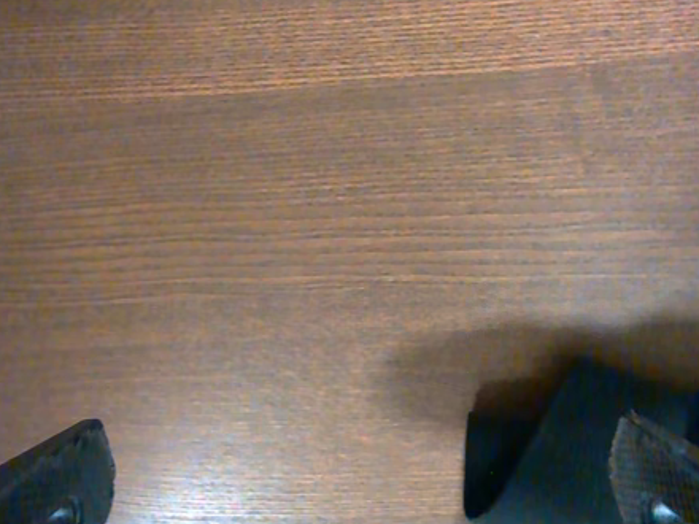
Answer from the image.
Question: Let me know the depth of the surface at [664, 11]. Report lengths in cm. Roughly is fine.
Answer: 24 cm

Question: Compute the norm of the vector from the surface at [245, 145] to the surface at [664, 11]. Report lengths in cm. Roughly is fine.
Answer: 21 cm

Question: Find the distance between the surface at [645, 150] and the camera. Report lengths in cm. Roughly is fine.
Answer: 25 cm

